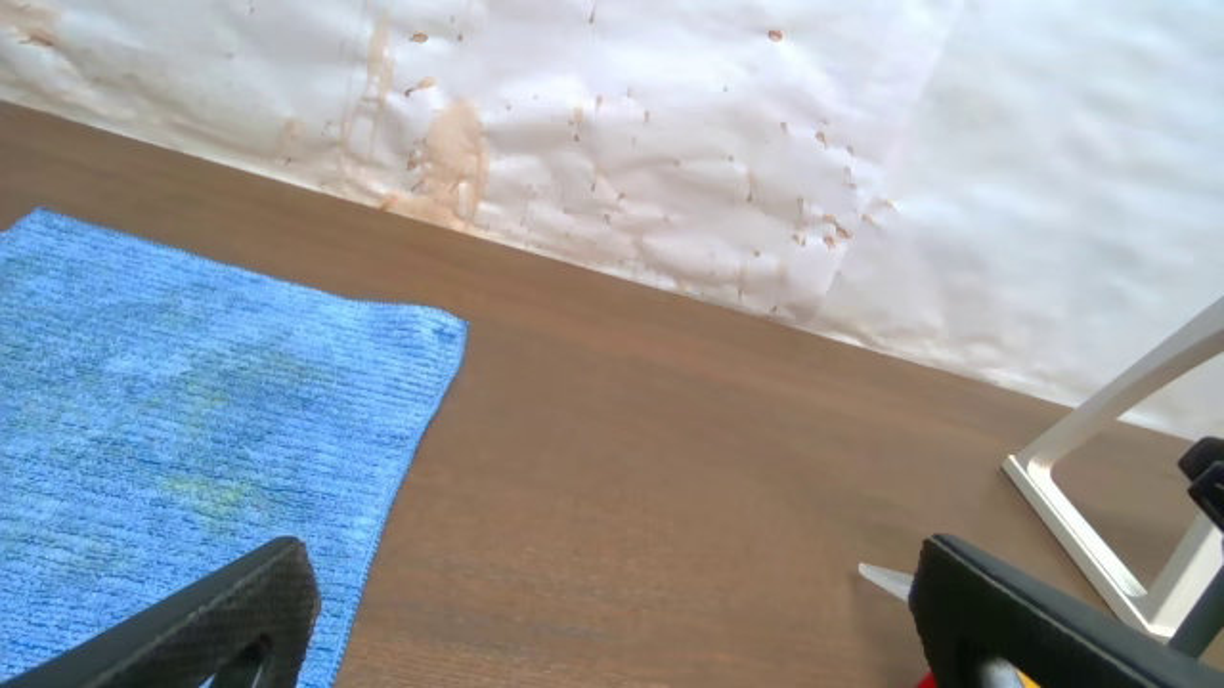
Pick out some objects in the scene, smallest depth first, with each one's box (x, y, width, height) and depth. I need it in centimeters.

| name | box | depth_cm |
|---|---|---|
| blue cloth | [0, 210, 467, 478] | 30.9 |
| white metal stand | [1004, 298, 220, 342] | 38.4 |

